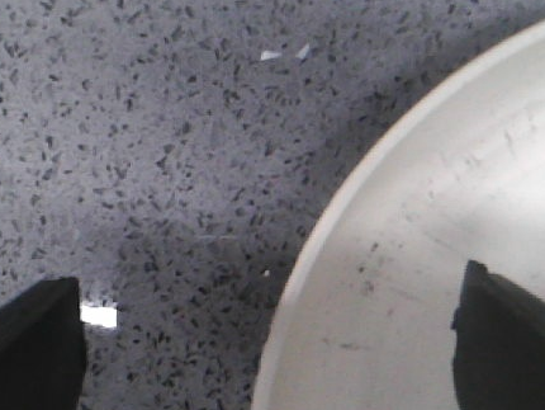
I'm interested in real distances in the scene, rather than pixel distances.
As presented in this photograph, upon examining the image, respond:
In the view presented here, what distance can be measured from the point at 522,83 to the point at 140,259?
0.097m

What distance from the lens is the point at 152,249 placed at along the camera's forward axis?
0.496 ft

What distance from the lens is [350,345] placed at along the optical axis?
0.150 metres

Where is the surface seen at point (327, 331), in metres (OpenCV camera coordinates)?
(0.013, 0.030, 0.150)

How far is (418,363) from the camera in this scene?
5.88 inches

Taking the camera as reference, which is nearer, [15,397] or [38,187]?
[15,397]

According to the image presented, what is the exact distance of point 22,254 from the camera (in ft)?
0.498

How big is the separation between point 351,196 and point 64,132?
0.244ft

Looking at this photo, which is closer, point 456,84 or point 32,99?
point 456,84

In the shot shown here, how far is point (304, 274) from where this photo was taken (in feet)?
0.442

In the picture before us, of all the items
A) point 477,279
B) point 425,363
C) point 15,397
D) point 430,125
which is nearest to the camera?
point 15,397

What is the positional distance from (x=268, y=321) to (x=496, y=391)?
2.50 inches

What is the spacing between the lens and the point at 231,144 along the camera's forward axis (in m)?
0.152

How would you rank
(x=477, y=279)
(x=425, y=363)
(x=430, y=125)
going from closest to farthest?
1. (x=477, y=279)
2. (x=430, y=125)
3. (x=425, y=363)

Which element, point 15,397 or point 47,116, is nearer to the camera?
point 15,397

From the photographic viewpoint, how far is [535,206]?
0.486 ft

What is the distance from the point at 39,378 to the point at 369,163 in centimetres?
7.1

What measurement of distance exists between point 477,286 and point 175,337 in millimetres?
76

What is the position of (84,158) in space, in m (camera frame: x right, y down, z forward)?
(-0.046, -0.012, 0.152)

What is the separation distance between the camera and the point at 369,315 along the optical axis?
150 mm

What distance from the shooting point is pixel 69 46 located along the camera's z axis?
153 mm

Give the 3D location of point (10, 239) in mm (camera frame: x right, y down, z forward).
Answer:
(-64, 8, 152)
